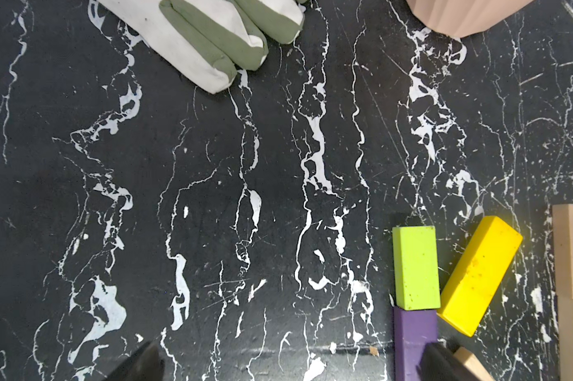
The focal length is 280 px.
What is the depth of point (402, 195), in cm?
23.8
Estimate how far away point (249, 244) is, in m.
0.221
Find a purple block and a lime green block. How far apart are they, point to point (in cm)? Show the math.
Purple block: pixel (413, 323), depth ≈ 21.4 cm
Lime green block: pixel (413, 239), depth ≈ 22.0 cm
Offset across the image ≈ 6.0 cm
Depth offset = 22.0 − 21.4 = 0.6 cm
Straight-line distance = √(offset across the image² + depth offset²) = √(6.0² + 0.6²) = 6.0 cm
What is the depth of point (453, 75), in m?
0.254
